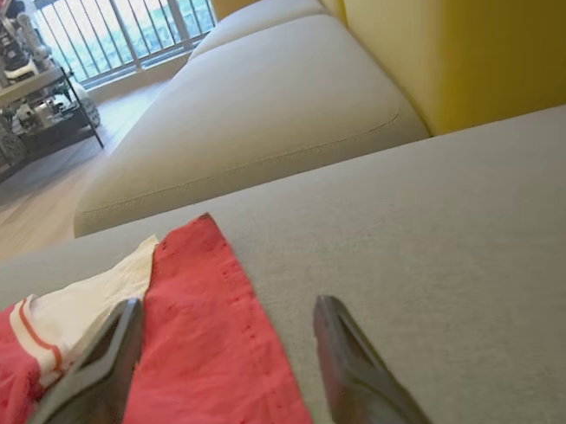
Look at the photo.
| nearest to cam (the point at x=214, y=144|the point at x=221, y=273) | The point at x=221, y=273 |
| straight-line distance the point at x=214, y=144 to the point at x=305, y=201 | 11.7 inches |
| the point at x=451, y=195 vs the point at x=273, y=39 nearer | The point at x=451, y=195 |
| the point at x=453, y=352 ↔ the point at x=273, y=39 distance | 41.4 inches |
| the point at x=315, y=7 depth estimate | 56.5 inches |
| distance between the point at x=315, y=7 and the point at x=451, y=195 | 51.2 inches |
